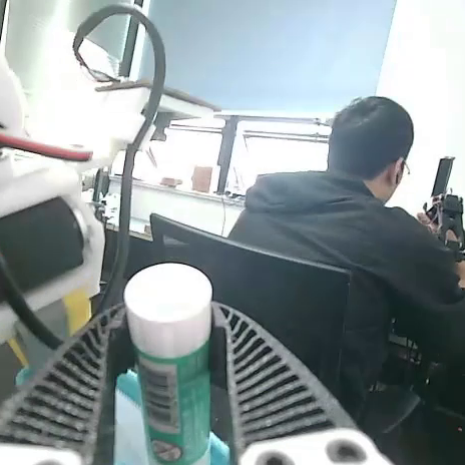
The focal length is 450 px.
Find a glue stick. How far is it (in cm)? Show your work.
Position in the image: (168, 296)
Edge pixels: (138, 372), (208, 372)
Size in pixels = 208 − 138 = 70 px
True size ≈ 2.0 cm
Depth = focal length × true size / size in pixels = 450 × 2.0 / 70 = 12.9 cm
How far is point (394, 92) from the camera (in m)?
2.254
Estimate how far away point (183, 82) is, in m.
3.034
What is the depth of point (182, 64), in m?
3.041
